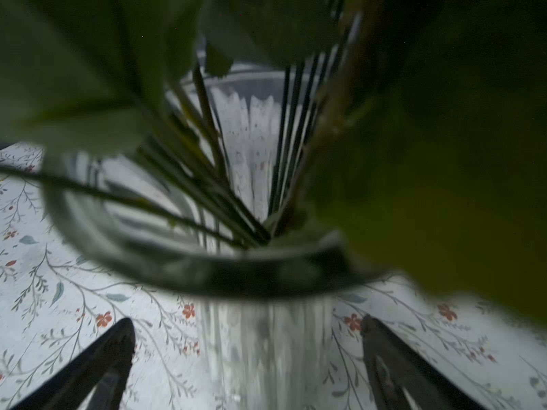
Please compare the surface at 89,274 and the surface at 23,371 and say which is nearer to the camera. surface at 23,371
Work out how far the surface at 495,388 is from the camera's viewpoint. Answer in millimeters. A rough figure will do. Number only. 206
Give the depth of the surface at 356,295 relative to the camera. Answer in millimeters. A rough figure will do. Number only. 250
What distance separates the surface at 495,388 from the surface at 204,368? Answer in millimeters. A rough figure will do. Number only. 236
If I'm looking through this camera, how far away is the surface at 433,327? Answer in millimeters. A rough figure will do. Number only. 234
does the surface at 204,368 sit further than 120 millimetres away from the lens Yes
How far from the camera would you say the surface at 65,293 is? Answer in millimeters. A rough figure will do. Number only. 236
Estimate the real-world distance between the surface at 356,295 and the surface at 23,371. Answer in millimeters. A rough figure will do. Number only. 323
